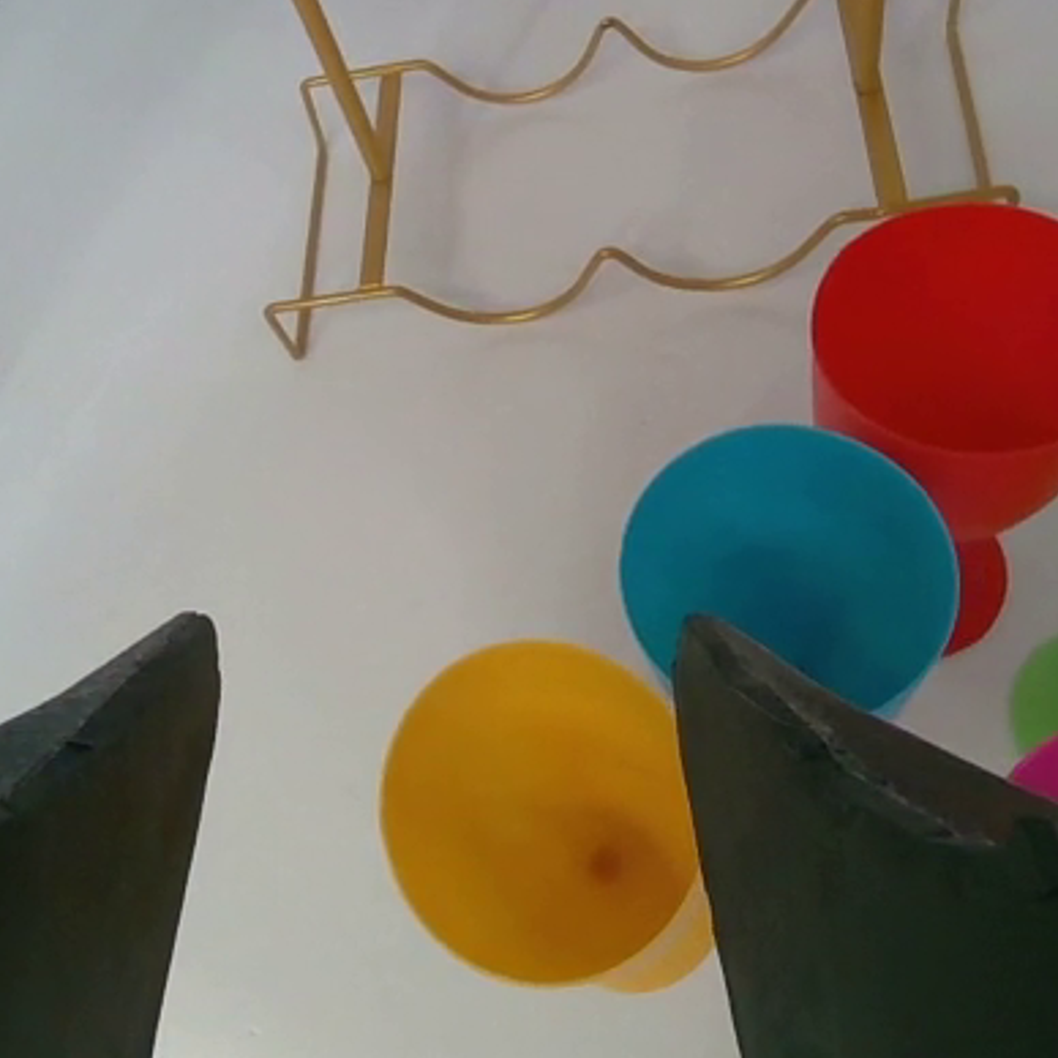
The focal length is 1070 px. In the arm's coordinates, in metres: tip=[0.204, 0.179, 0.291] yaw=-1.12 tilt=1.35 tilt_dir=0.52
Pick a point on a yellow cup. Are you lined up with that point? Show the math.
Yellow cup: pixel (497, 786)
Where the gripper would land if it went straight down: (652, 877)
Offset right in the picture ≈ -0.029 m
Offset up in the picture ≈ 0.011 m
Picture right, in the arm's axes = (cos(yaw), sin(yaw)) = (cos(-1.12), sin(-1.12)) = (0.436, -0.900)
Picture up, in the arm's axes = (-sin(yaw), cos(yaw)) = (0.900, 0.436)
Move = offset right * picture right + offset up * picture up = -0.029 * (0.436, -0.900) + 0.011 * (0.900, 0.436) = (-0.003, 0.031) m
Target = tip + move = (0.204, 0.179) + (-0.003, 0.031) = (0.201, 0.210) m
Distance to move = sqrt((-0.003)^2 + 0.031^2) = 0.031 m
Lined up (within 0.02 m)? 0.031 >= 0.02, so no
